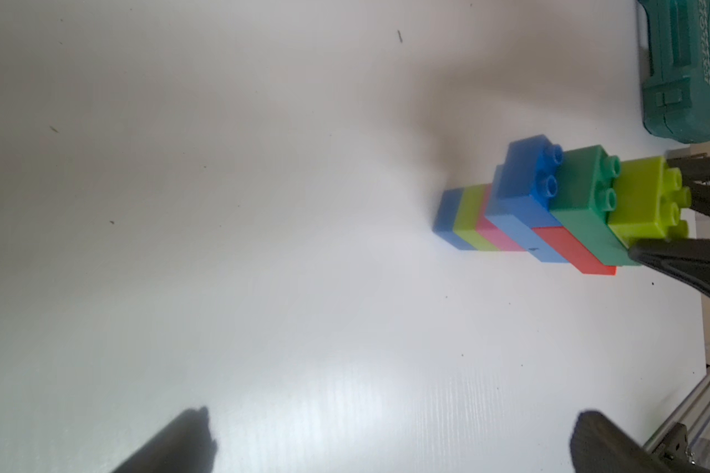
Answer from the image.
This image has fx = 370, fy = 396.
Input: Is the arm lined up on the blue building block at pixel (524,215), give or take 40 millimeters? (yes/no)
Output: No
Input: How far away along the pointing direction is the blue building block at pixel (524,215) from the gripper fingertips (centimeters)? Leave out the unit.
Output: 12.0
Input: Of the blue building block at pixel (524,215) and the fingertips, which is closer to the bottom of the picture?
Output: The fingertips
